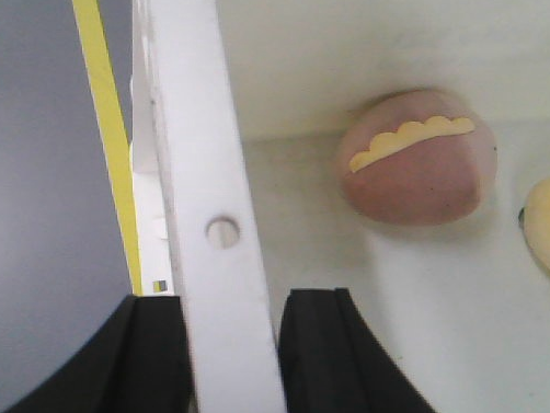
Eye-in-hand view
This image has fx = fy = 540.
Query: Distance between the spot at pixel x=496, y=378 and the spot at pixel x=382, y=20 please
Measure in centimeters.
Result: 21.4 centimeters
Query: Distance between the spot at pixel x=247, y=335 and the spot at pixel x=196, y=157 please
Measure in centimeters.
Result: 3.5 centimeters
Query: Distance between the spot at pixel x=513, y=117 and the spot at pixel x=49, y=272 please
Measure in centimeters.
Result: 80.1 centimeters
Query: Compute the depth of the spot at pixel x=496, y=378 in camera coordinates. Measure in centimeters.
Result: 32.7 centimeters
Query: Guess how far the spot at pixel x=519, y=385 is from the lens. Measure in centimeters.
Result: 32.8 centimeters
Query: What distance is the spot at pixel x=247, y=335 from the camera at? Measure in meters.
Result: 0.094 meters
